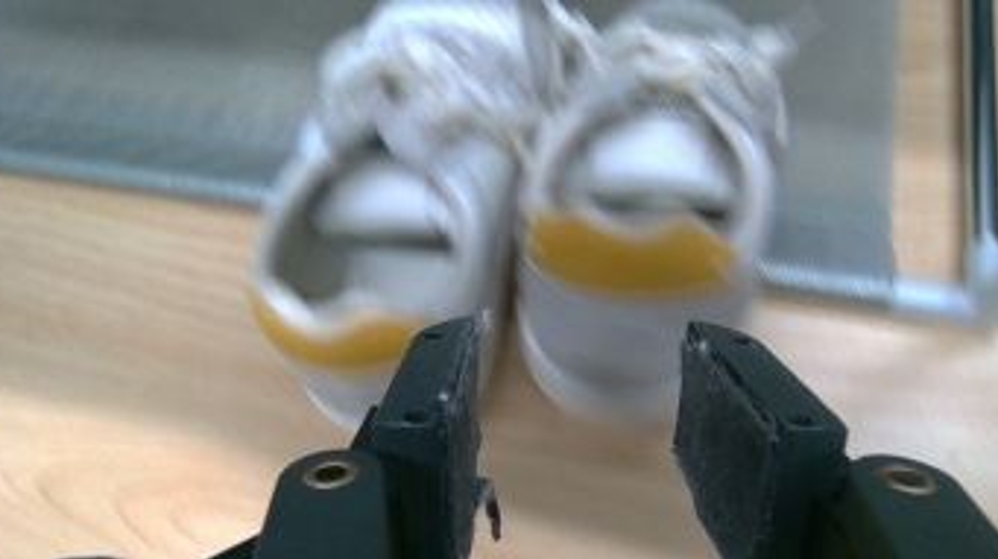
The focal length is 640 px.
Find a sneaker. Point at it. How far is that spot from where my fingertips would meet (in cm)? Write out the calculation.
Where the fingertips would meet: pixel (579, 387), depth ≈ 11.2 cm
Sneaker: pixel (648, 200), depth ≈ 15.7 cm
Ahead = object depth - fingertip depth = 15.7 - 11.2 = 4.5 cm
Right of the fingertips ≈ 2.1 cm
Down from the fingertips ≈ -4.4 cm
Distance = √(ahead² + right² + down²) = √(4.5² + 2.1² + (-4.4)²) = 6.6 cm
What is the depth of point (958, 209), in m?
0.218
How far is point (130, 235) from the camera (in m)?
0.242
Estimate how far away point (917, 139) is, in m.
0.229
